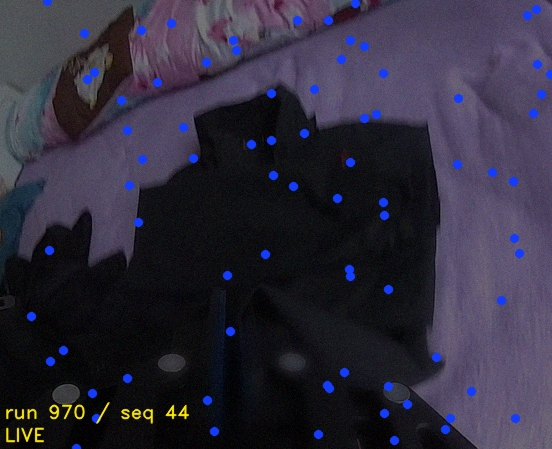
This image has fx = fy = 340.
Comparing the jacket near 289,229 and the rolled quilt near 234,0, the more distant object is the rolled quilt.
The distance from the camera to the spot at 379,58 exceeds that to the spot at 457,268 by 0.19m.
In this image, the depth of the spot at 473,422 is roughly 0.24m.
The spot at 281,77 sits 0.64m from the camera.
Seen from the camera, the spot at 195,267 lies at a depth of 0.49m.
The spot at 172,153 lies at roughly 0.72m from the camera.
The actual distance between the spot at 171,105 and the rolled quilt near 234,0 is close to 0.33m.
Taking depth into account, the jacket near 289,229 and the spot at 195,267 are 0.16m apart.
